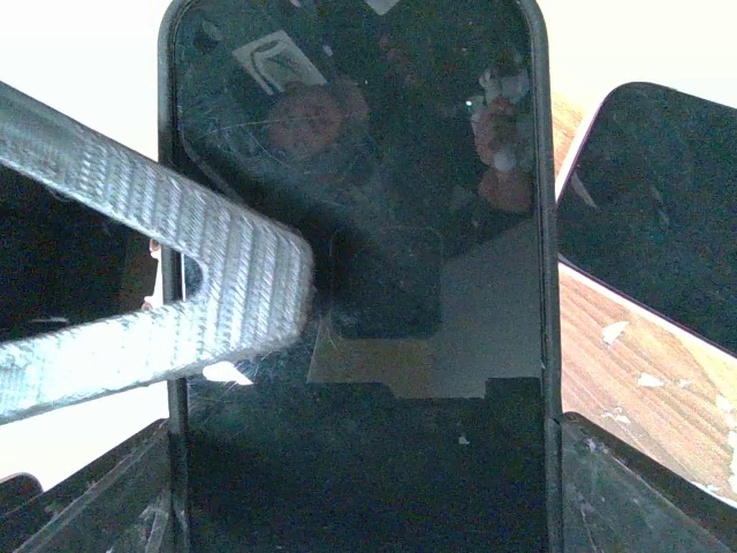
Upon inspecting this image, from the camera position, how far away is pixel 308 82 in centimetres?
8.3

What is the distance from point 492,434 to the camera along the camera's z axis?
8.3 centimetres

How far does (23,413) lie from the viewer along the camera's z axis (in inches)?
2.42

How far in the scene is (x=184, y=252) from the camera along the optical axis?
0.066 metres

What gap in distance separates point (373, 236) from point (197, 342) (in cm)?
3.6

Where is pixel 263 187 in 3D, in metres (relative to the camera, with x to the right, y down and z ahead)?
(-0.020, -0.018, 0.085)

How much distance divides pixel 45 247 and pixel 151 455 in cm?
6.8

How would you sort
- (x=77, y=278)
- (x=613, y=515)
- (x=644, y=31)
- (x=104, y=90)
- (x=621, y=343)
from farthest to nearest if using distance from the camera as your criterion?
(x=104, y=90)
(x=621, y=343)
(x=644, y=31)
(x=77, y=278)
(x=613, y=515)

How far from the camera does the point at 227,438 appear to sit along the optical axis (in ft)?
0.282

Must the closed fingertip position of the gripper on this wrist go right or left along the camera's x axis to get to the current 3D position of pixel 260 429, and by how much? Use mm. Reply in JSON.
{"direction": "left", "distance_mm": 21}

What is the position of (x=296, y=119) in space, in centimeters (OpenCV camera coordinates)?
(-1.3, -3.0, 8.4)

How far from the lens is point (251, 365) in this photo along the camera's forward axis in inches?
3.40

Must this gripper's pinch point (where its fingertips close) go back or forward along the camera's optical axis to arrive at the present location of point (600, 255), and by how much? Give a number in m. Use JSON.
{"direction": "forward", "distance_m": 0.071}

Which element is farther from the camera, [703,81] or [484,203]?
[703,81]

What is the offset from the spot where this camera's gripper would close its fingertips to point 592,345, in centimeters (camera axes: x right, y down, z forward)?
(9.8, -0.6, 10.2)

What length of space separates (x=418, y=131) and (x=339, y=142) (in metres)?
0.015

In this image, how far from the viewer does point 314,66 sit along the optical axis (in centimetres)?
8.3

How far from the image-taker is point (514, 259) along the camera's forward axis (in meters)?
0.082

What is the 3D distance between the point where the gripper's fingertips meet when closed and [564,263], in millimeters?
122

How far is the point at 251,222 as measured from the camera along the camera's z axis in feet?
0.220

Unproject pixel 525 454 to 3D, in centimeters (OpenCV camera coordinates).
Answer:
(2.9, 3.2, 8.3)

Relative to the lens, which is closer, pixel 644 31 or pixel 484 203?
pixel 484 203

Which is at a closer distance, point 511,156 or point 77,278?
point 511,156

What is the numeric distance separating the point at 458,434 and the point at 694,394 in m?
0.144

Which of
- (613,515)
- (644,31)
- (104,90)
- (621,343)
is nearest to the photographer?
(613,515)

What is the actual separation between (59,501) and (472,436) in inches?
2.59
